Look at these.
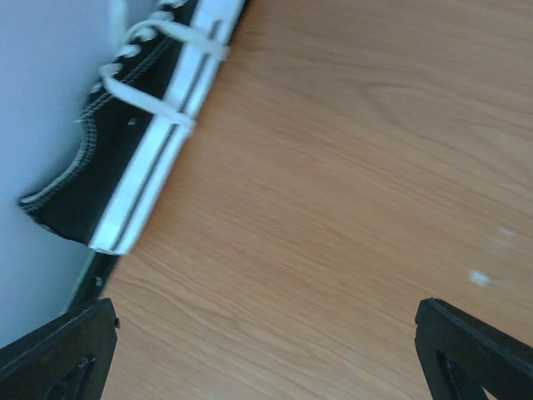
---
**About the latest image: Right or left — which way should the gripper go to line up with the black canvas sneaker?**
Left

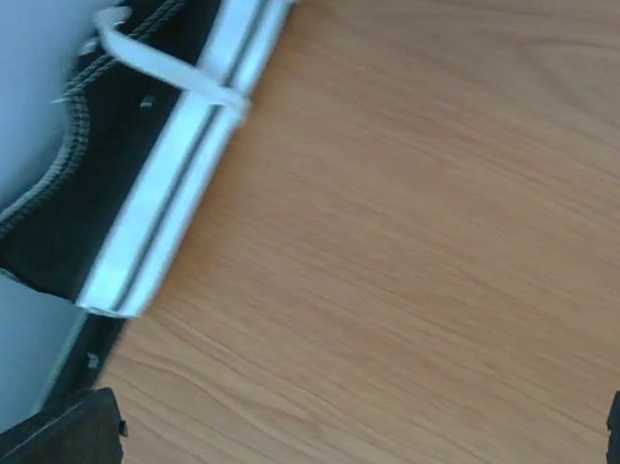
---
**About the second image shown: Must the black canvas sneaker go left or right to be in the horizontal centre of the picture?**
Right

